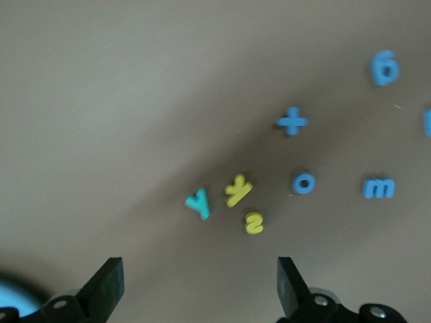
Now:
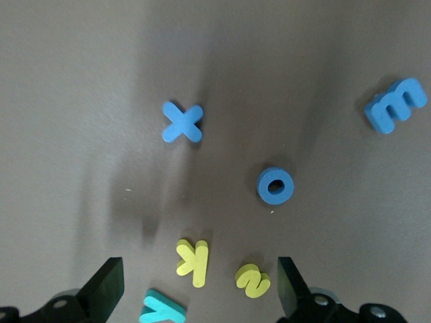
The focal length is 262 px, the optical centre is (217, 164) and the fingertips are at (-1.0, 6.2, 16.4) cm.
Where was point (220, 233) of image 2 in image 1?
[259, 186]
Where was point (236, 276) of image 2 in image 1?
[247, 215]
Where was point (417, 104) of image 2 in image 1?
[387, 194]
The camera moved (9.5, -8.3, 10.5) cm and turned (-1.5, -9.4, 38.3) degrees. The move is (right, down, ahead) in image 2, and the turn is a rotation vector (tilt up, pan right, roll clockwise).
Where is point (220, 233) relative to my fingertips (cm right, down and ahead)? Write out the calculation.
Match in image 1: (259, 186)
Lens distortion: small
Without the rotation = (259, 186) rotated by (1.5, 9.4, -38.3) degrees = (304, 134)
Disparity in y = 134 − 233 = -99 px
Pixels from centre = 134 − 164 = -30 px
Depth = (focal length × move down − pixels from centre × move ahead) / disparity = (262 × (-8.3) − (-30) × 10.5) / (-99) = (-2174.6 − (-315)) / (-99) = -1859.6 / (-99) = 18.8 cm
Right of the camera = (x − centre x) × depth / focal length = (220 − 217) × 18.8 / 262 = 0.2 cm
Down from the camera = (y − centre y) × depth / focal length = (233 − 164) × 18.8 / 262 = 5.0 cm
From the fingertips = (right, down, depth) − fingertips = (0.2, 5.0, 18.8) − (-1.0, 6.2, 16.4) = (1.2, -1.2, 2.4) cm
Between the fingers? no
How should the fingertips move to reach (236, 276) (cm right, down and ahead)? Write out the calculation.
Match in image 1: (247, 215)
Lens distortion: small
Without the rotation = (247, 215) rotated by (1.5, 9.4, -38.3) degrees = (313, 166)
Disparity in y = 166 − 276 = -110 px
Pixels from centre = 166 − 164 = 2 px
Depth = (focal length × move down − pixels from centre × move ahead) / disparity = (262 × (-8.3) − 2 × 10.5) / (-110) = (-2174.6 − 21) / (-110) = -2195.6 / (-110) = 20.0 cm
Right of the camera = (x − centre x) × depth / focal length = (236 − 217) × 20.0 / 262 = 1.5 cm
Down from the camera = (y − centre y) × depth / focal length = (276 − 164) × 20.0 / 262 = 8.5 cm
From the fingertips = (right, down, depth) − fingertips = (1.5, 8.5, 20.0) − (-1.0, 6.2, 16.4) = (2.5, 2.3, 3.6) cm
Between the fingers? no
